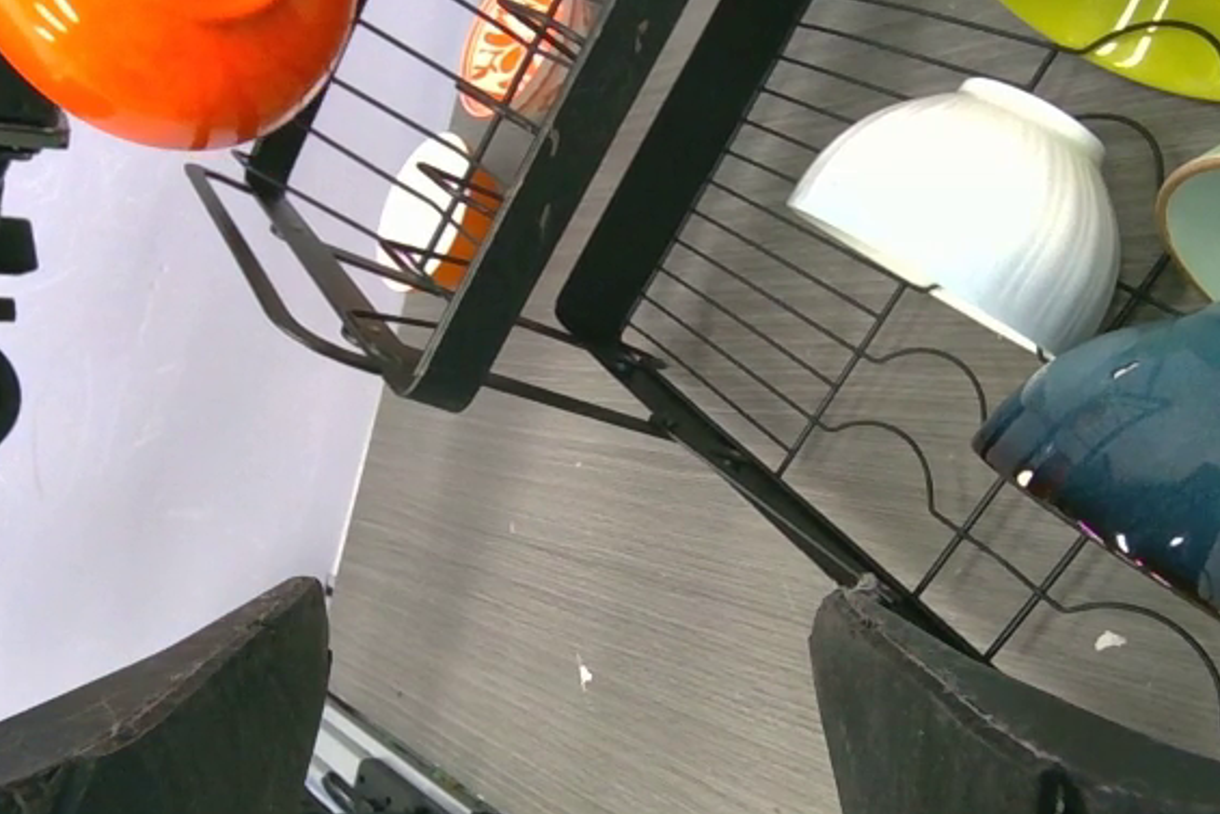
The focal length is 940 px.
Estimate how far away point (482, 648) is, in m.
0.61
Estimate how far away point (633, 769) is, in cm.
49.3
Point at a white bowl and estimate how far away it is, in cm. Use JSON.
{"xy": [957, 191], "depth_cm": 28.7}
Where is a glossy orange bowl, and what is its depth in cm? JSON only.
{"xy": [182, 52], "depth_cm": 24.6}
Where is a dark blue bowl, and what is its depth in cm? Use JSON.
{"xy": [1218, 439], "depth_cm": 21.3}
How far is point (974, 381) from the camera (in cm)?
37.6
